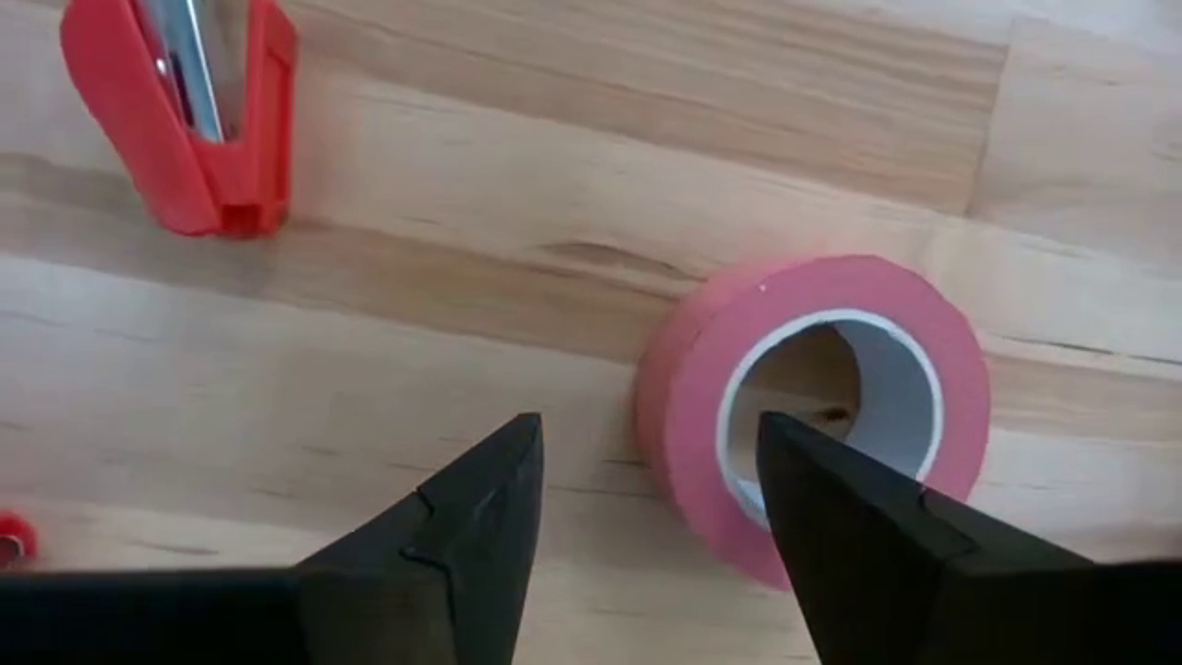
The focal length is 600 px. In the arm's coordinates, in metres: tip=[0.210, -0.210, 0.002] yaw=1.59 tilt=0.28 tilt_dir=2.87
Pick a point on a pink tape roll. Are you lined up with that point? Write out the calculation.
Pink tape roll: pixel (920, 425)
Going straight down, the gripper lands at: (658, 435)
Gap right in the image ≈ 0.051 m
Gap up in the image ≈ 0.000 m
Image right, in the arm's axes = (cos(yaw), sin(yaw)) = (cos(1.59), sin(1.59)) = (-0.019, 1.000)
Image up, in the arm's axes = (-sin(yaw), cos(yaw)) = (-1.000, -0.019)
Move = gap right × image right + gap up × image up = 0.051 × (-0.019, 1.000) + 0.000 × (-1.000, -0.019) = (-0.001, 0.051) m
Goal = tip + move = (0.210, -0.210) + (-0.001, 0.051) = (0.209, -0.159) m
Length of the move = √((-0.001)² + 0.051²) = 0.051 m
Lined up (within 0.02 m)? 0.051 ≥ 0.02, so no
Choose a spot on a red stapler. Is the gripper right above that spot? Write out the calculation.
Red stapler: pixel (207, 159)
Going straight down, the gripper lands at: (658, 435)
Gap right in the image ≈ -0.077 m
Gap up in the image ≈ 0.048 m
Image right, in the arm's axes = (cos(yaw), sin(yaw)) = (cos(1.59), sin(1.59)) = (-0.019, 1.000)
Image up, in the arm's axes = (-sin(yaw), cos(yaw)) = (-1.000, -0.019)
Move = gap right × image right + gap up × image up = -0.077 × (-0.019, 1.000) + 0.048 × (-1.000, -0.019) = (-0.047, -0.078) m
Goal = tip + move = (0.210, -0.210) + (-0.047, -0.078) = (0.163, -0.288) m
Length of the move = √((-0.047)² + (-0.078)²) = 0.091 m
Lined up (within 0.02 m)? 0.091 ≥ 0.02, so no
